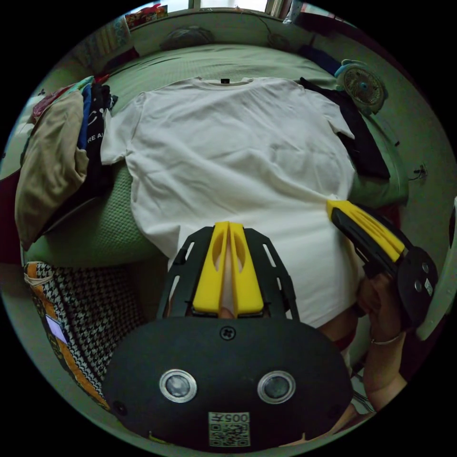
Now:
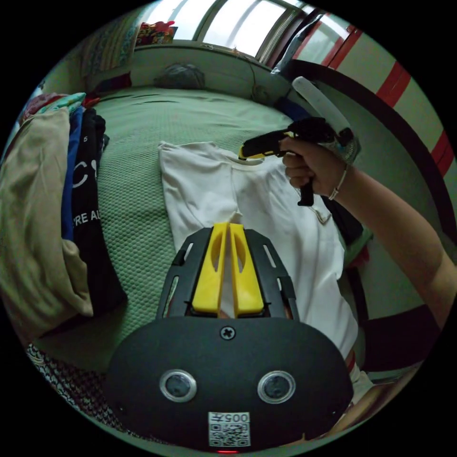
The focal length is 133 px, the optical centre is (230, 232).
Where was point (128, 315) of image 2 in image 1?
[110, 197]
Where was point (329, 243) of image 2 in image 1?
[328, 157]
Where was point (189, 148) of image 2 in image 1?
[177, 85]
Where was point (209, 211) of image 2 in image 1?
[180, 120]
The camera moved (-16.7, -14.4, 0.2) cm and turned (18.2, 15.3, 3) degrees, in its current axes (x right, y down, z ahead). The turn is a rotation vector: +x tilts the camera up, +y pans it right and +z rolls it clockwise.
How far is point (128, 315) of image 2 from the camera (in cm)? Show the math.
In image 1: (110, 197)
Lens distortion: too large to triangulate
Depth by eye ≈ 16.0 cm
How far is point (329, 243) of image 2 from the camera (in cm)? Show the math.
In image 1: (328, 157)
Lens distortion: too large to triangulate
Depth by eye ≈ 38.0 cm
